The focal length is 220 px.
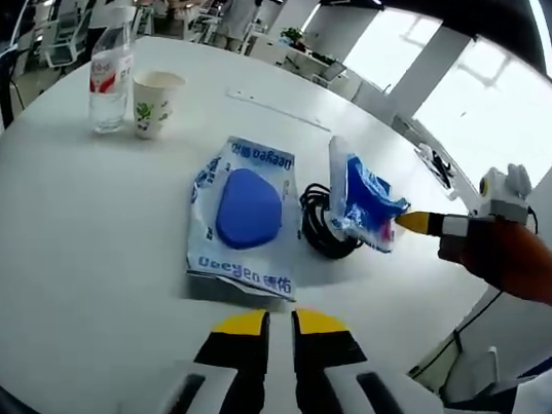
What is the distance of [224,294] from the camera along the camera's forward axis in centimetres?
17.7

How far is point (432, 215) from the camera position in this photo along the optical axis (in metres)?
0.195

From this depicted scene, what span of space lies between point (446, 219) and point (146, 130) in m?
0.376

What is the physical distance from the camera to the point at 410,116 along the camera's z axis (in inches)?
91.34

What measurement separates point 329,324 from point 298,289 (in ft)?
0.439

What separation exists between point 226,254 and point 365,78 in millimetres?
4020

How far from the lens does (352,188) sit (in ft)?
0.712

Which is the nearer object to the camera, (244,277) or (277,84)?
(244,277)

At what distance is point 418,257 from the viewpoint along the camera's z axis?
365 mm

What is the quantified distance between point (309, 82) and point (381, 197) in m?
0.932

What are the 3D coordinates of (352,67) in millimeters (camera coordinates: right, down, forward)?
(1454, -2747, 3407)

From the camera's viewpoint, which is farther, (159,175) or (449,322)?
(449,322)

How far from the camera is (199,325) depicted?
0.150 m

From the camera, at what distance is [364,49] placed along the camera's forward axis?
3097 millimetres

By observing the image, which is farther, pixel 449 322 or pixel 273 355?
pixel 449 322

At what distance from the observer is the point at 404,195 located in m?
0.527

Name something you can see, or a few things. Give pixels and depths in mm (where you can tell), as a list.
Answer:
- black coiled cable (322,227)
- paper cup (157,101): 210 mm
- tissue pack (366,202): 218 mm
- white table (69,239)
- water bottle (110,79)

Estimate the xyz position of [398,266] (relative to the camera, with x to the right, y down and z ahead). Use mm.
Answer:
(206, 99, 313)
